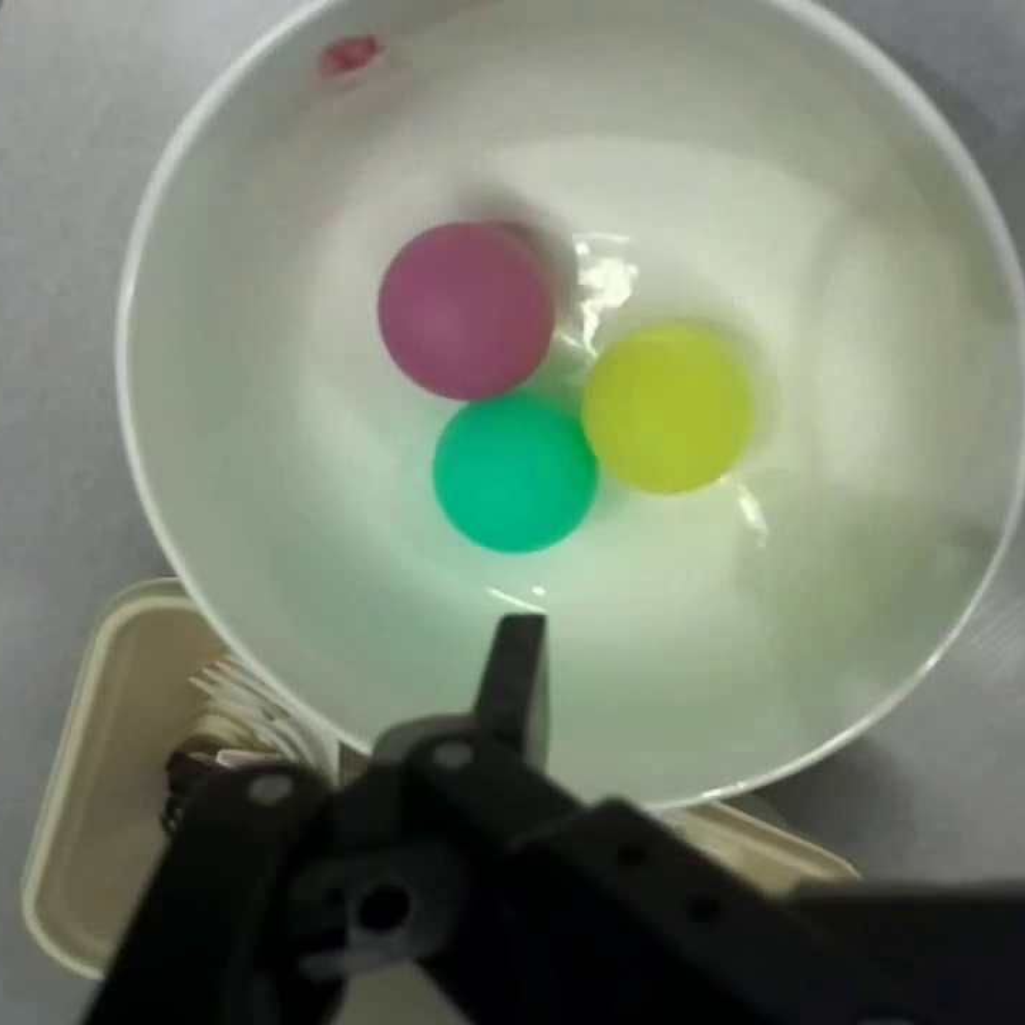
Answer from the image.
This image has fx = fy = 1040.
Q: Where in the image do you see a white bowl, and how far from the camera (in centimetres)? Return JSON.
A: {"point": [306, 469], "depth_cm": 25.2}
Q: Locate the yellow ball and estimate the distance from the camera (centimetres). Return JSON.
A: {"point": [666, 407], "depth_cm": 23.8}
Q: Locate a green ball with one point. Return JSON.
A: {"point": [514, 474]}
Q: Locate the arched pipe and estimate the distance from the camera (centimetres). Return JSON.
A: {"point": null, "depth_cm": null}
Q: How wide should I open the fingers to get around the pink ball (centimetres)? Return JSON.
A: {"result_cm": 3.8}
